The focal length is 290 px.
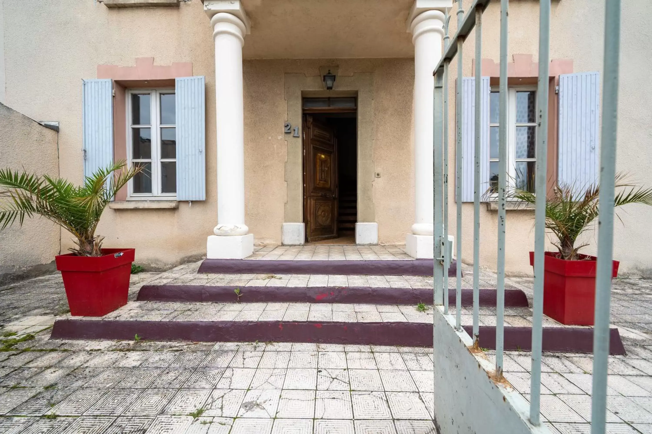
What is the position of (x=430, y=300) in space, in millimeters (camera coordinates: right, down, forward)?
(1025, 821, 2869)

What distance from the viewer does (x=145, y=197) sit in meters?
4.86

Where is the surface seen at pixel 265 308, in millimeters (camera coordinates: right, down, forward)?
(-570, 867, 2783)

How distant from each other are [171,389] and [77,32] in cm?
576

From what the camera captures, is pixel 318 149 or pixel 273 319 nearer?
pixel 273 319

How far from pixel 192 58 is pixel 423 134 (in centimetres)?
380

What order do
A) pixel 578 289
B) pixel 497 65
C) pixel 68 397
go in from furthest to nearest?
pixel 497 65
pixel 578 289
pixel 68 397

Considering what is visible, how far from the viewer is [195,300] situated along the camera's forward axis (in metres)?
3.00

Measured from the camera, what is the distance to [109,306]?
2.70 meters

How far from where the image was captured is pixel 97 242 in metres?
2.71

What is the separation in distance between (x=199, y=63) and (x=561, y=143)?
5627 millimetres

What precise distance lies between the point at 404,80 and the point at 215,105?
10.1 feet

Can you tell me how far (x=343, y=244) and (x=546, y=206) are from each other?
296cm

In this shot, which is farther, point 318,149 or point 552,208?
point 318,149

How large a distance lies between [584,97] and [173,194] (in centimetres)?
647

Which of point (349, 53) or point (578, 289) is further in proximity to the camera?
point (349, 53)

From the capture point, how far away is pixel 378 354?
223cm

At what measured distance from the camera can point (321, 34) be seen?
4195 mm

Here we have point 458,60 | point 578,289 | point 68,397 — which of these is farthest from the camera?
point 578,289

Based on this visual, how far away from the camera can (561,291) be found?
2.40 m

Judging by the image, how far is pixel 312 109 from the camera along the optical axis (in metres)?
5.13

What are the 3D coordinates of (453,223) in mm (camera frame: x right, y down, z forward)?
(1864, 94, 4293)

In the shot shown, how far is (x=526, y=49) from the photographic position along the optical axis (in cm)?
452
